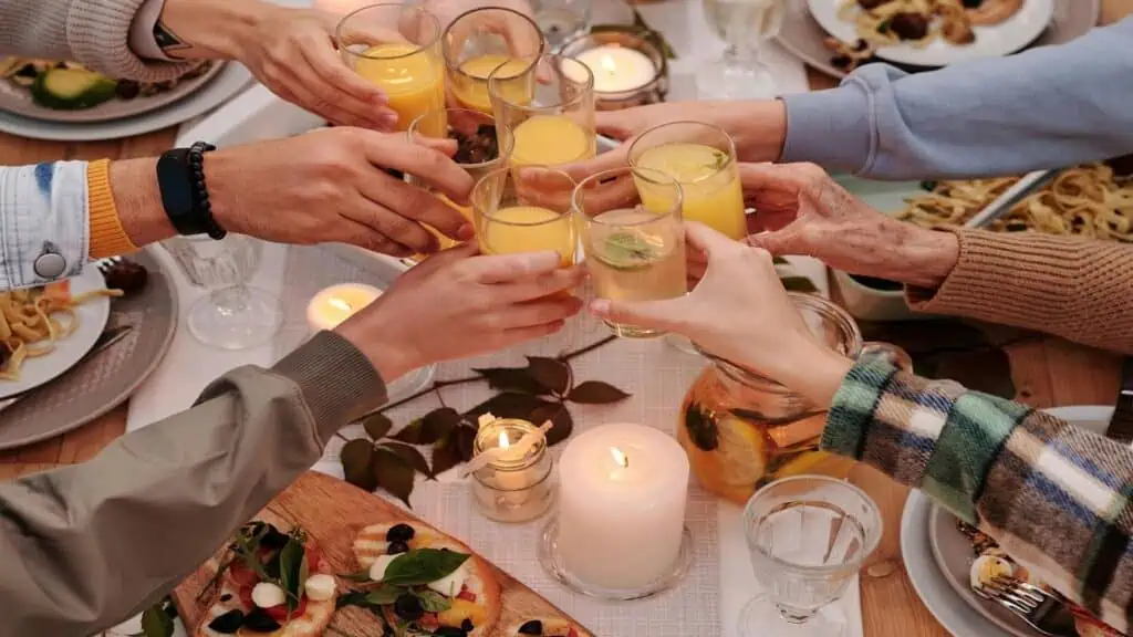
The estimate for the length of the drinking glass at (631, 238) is 0.10 metres.
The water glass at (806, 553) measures 0.07 metres across.
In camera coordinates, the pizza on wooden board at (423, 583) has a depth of 1.16 metres.
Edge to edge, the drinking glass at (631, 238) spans 0.06 metres.
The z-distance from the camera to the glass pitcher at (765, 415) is 1.18 metres.
